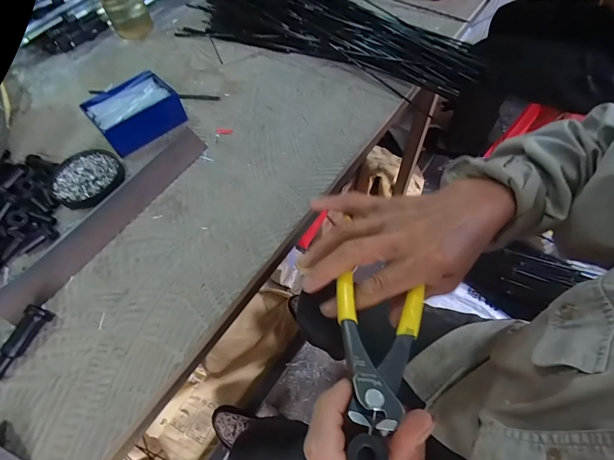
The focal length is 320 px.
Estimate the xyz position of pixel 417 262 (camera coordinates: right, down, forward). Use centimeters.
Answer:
(7.5, 2.2, 22.0)

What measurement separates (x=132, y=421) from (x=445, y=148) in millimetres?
1354

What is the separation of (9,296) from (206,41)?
51.1 cm

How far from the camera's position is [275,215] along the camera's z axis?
1.254 feet

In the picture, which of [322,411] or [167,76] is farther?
[167,76]

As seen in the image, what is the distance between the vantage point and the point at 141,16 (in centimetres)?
60.8

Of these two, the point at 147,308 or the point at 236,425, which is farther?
the point at 236,425

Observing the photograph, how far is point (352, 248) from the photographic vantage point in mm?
222

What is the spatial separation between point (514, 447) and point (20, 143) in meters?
0.67

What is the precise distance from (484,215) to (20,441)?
420 mm

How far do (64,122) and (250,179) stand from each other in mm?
315

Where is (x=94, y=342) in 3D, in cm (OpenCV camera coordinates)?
(-20.4, 10.8, 31.2)

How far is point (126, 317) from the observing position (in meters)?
0.32

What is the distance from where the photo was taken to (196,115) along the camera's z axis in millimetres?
484

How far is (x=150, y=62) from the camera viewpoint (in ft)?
1.87

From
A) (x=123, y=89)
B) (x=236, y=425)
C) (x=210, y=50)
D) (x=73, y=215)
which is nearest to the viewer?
(x=73, y=215)

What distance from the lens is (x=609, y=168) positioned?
0.835 ft

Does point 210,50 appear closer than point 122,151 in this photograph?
No

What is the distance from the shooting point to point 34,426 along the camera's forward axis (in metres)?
0.28

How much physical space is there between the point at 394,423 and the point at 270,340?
0.85 metres

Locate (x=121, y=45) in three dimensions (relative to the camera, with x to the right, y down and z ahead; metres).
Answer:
(-0.350, -0.348, 0.613)

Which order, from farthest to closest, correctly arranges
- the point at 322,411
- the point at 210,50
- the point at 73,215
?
the point at 210,50, the point at 73,215, the point at 322,411

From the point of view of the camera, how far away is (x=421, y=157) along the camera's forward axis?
1340mm
